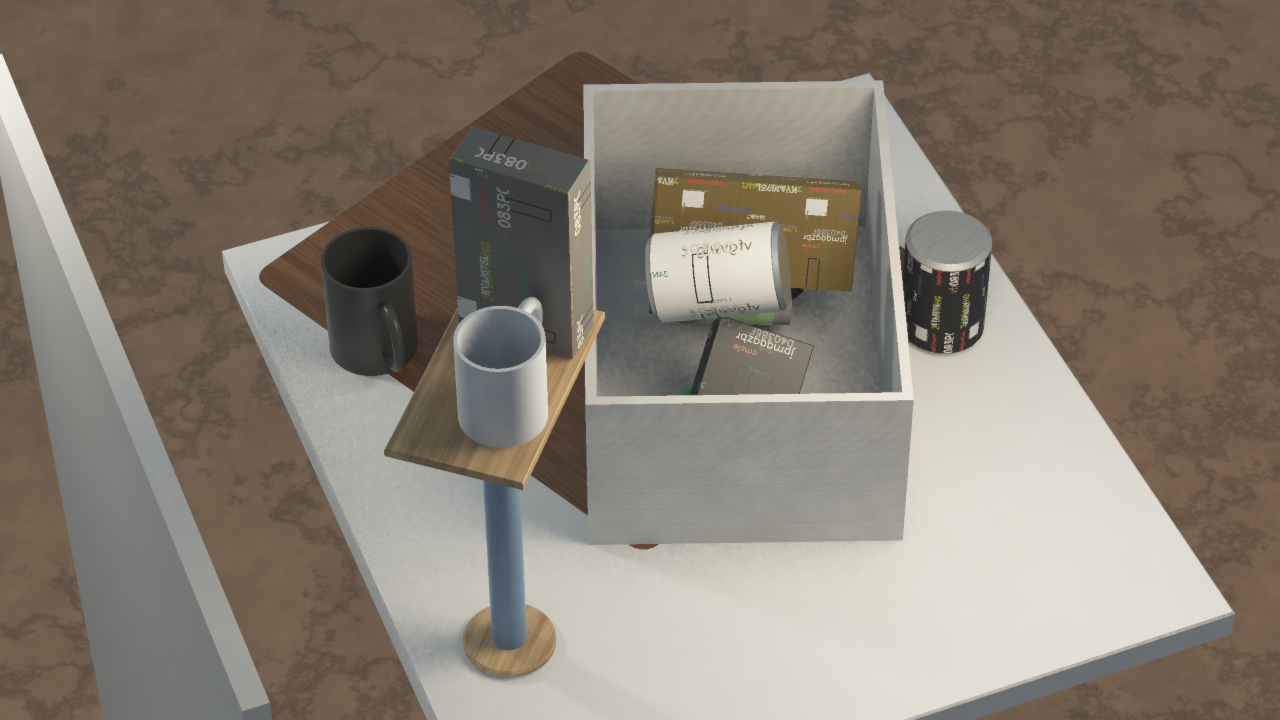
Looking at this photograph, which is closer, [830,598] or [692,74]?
[830,598]

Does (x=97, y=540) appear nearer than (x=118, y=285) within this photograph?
Yes

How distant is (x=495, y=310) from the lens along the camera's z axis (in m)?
2.484

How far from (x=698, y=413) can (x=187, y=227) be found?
1759 millimetres

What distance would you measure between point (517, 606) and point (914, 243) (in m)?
0.490

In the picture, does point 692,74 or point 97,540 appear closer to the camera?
point 97,540

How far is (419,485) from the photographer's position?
288.6 centimetres

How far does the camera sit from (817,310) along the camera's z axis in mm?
3023

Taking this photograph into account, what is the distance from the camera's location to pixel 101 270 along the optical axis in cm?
430.6

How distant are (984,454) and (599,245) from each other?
41.3 centimetres

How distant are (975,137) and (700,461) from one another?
1.784 metres

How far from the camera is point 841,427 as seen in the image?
8.992 ft

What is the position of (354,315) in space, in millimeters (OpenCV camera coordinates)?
(-243, -38, 2922)

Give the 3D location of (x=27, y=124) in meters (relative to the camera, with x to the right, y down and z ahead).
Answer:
(-0.497, -0.191, 2.789)

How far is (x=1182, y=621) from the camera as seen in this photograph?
2.781 meters

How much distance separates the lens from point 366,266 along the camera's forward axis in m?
2.982

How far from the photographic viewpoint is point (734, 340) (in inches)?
111.96
